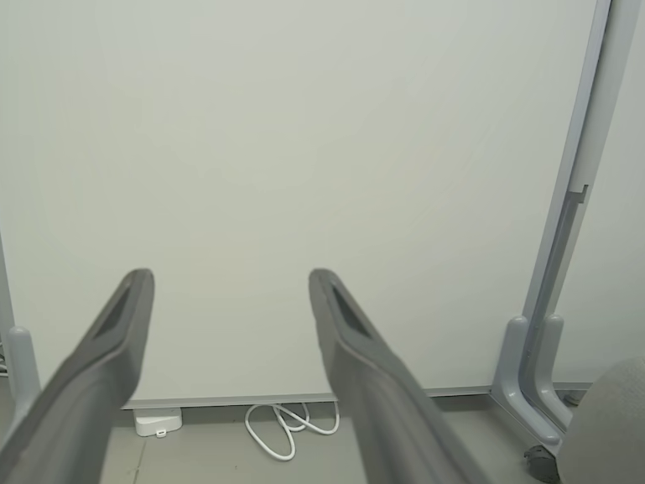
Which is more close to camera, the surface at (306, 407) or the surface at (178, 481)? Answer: The surface at (178, 481)
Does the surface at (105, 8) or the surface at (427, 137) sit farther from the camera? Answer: The surface at (427, 137)
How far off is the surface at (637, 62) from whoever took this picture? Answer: 78.6 cm
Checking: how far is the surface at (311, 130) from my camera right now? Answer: 67.8 cm
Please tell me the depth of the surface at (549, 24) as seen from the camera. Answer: 72.4 cm
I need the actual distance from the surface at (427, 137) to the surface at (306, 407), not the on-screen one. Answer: 60.0 cm
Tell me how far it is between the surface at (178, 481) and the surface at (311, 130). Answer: 65.2 cm
